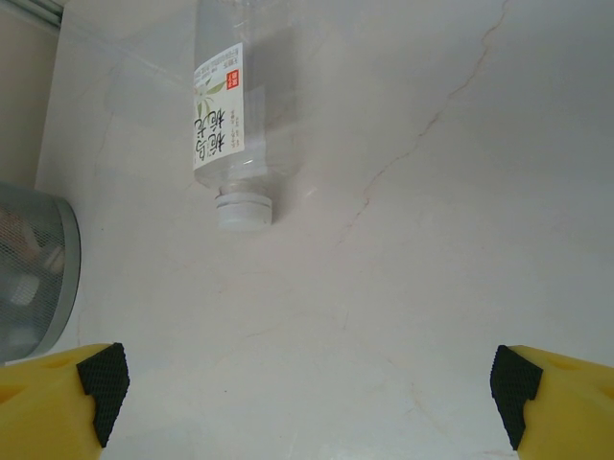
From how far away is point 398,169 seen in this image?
0.234 m

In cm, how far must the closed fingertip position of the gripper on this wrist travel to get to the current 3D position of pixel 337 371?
15.5

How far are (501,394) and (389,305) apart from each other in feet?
0.437

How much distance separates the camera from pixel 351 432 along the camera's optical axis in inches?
8.89

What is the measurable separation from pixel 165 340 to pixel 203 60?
238 millimetres

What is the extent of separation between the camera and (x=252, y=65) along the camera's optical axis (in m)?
0.323

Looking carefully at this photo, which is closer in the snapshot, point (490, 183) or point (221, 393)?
point (490, 183)

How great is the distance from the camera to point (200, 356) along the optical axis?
308 millimetres

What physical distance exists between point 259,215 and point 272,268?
43 millimetres

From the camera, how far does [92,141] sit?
47.6 centimetres

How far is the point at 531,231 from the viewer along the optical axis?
188 millimetres

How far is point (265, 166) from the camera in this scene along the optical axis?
0.274m

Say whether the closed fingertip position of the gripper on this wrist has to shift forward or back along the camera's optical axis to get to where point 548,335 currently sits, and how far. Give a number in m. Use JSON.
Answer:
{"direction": "forward", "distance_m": 0.084}

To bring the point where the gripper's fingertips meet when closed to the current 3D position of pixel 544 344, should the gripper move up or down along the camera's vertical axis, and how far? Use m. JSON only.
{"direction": "down", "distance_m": 0.021}

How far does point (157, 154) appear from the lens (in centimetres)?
38.6

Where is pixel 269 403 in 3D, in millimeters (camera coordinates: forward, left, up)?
(263, 25, -122)

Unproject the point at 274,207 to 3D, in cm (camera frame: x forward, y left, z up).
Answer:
(28.7, 2.3, 1.7)

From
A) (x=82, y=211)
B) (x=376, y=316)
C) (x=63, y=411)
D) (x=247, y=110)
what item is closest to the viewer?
(x=63, y=411)

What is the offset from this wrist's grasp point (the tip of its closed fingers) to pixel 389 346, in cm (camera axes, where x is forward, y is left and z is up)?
(12.7, -4.8, -3.5)

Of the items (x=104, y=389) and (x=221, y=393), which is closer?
(x=104, y=389)

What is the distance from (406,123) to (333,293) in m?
0.118

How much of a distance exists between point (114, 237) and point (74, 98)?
0.255 meters

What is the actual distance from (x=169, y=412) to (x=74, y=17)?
593 millimetres

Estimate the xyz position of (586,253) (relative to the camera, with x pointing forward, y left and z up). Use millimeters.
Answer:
(174, -131, -11)

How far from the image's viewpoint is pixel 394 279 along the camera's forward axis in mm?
225

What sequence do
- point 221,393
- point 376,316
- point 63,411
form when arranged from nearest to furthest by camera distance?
point 63,411 < point 376,316 < point 221,393
